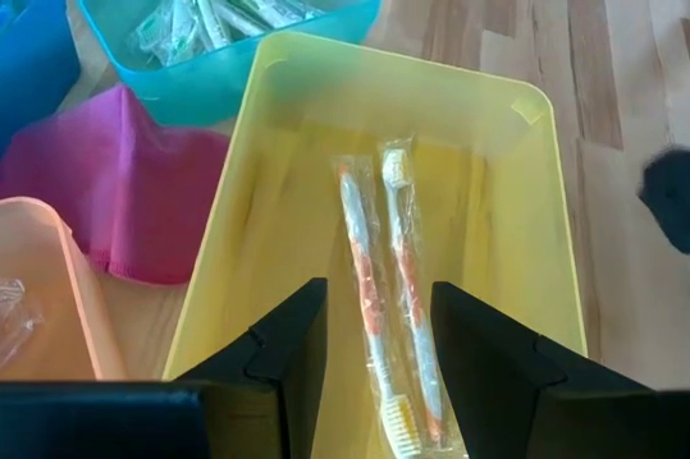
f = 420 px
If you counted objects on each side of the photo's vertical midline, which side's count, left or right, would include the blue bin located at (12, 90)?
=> left
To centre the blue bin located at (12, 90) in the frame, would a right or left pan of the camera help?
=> left
